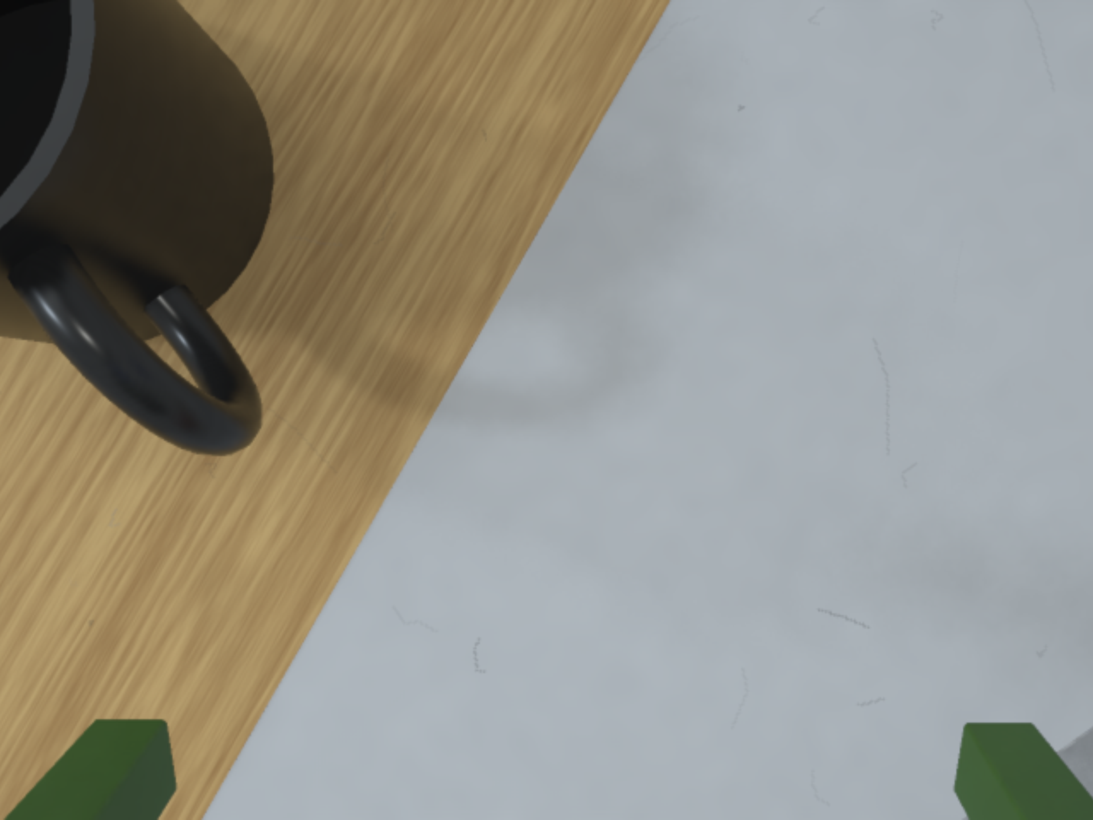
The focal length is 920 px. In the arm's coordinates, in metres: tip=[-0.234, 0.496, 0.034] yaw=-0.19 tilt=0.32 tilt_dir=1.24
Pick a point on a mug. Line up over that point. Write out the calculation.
Mug: pixel (93, 192)
Going straight down, the gripper lands at: (560, 589)
Offset right in the image ≈ -0.071 m
Offset up in the image ≈ 0.074 m
Image right, in the arm's axes = (cos(yaw), sin(yaw)) = (cos(-0.19), sin(-0.19)) = (0.982, -0.189)
Image up, in the arm's axes = (-sin(yaw), cos(yaw)) = (0.189, 0.982)
Move = offset right × image right + offset up × image up = -0.071 × (0.982, -0.189) + 0.074 × (0.189, 0.982) = (-0.056, 0.086) m
Target = tip + move = (-0.234, 0.496) + (-0.056, 0.086) = (-0.290, 0.582) m
Length of the move = √((-0.056)² + 0.086²) = 0.103 m
Lined up before moving (within 0.02 m)? 0.103 ≥ 0.02, so no
